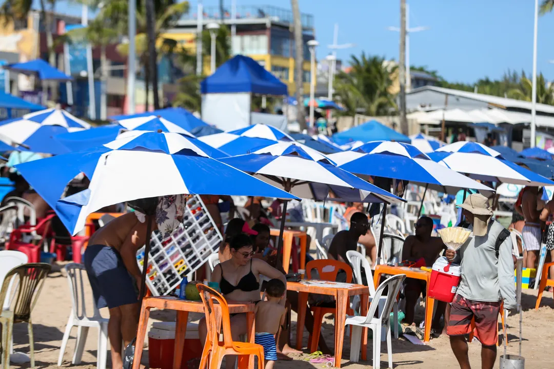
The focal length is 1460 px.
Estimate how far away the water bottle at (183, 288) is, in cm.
1125.0
